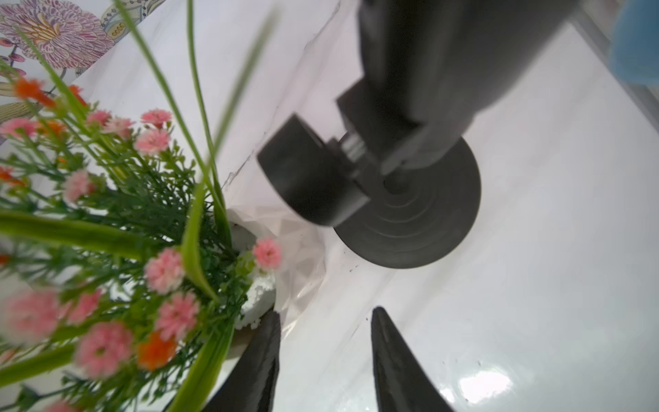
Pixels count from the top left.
### How far is the black disc seen at (x=409, y=220) laterally from where the fingertips are?
1. right 2.4 inches
2. left 2.4 inches
1

### Would the hand remain short of the black disc seen at (x=409, y=220) following a 1 inch forward move along its axis?
1. Yes
2. No
1

